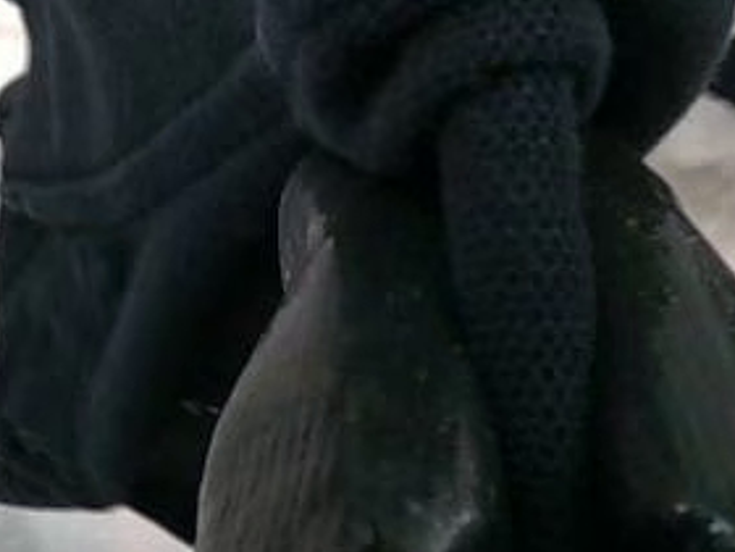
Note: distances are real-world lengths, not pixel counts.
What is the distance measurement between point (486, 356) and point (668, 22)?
2.8 centimetres

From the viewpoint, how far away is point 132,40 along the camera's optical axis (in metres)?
0.129

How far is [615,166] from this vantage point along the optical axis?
2.80 inches

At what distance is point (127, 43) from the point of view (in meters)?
0.130

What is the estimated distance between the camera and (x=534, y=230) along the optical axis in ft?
0.202

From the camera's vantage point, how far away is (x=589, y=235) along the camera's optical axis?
64mm

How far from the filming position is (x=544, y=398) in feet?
0.196

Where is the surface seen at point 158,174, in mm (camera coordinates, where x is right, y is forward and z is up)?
(-25, 127, 12)

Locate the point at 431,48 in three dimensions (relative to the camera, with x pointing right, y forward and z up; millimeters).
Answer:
(4, 65, 14)

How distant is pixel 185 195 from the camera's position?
0.123 meters

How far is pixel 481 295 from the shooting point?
61 millimetres

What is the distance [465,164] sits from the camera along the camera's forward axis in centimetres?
6.3

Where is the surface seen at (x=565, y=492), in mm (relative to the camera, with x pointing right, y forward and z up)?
(11, 59, -11)
